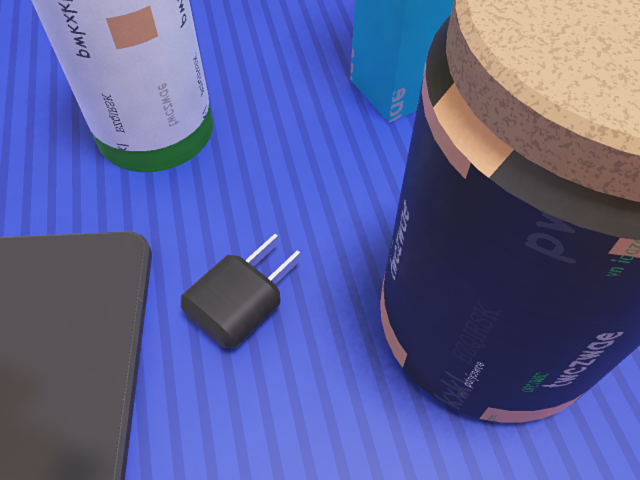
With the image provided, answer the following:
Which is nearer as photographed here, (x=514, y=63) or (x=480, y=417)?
(x=514, y=63)

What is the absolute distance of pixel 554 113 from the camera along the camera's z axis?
0.103 meters

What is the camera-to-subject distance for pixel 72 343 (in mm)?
221

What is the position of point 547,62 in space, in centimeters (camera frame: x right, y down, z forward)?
(4.3, -3.3, 10.9)

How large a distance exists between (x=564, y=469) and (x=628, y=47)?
15.2 cm

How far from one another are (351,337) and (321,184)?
0.079 m

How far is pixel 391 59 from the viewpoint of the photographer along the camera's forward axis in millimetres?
268

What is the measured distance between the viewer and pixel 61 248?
0.802 feet

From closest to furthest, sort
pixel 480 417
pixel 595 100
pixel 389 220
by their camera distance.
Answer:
pixel 595 100 → pixel 480 417 → pixel 389 220

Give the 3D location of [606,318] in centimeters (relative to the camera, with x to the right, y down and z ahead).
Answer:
(6.8, 1.9, 13.8)

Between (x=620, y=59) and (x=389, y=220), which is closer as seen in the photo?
(x=620, y=59)

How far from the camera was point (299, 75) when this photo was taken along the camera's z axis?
317 mm

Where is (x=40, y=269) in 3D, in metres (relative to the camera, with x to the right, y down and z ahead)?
(-0.114, 0.012, 0.239)

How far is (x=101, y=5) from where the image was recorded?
204 mm

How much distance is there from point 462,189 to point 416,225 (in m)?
0.032

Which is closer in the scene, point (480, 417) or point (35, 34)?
point (480, 417)

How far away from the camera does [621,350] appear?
160 millimetres

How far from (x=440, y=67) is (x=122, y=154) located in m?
0.180

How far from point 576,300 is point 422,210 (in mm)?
43

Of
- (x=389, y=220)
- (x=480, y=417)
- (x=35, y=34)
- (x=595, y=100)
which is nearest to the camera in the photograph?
(x=595, y=100)

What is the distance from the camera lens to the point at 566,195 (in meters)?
0.113

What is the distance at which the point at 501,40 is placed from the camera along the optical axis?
11.3cm

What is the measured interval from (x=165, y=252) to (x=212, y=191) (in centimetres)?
3.8
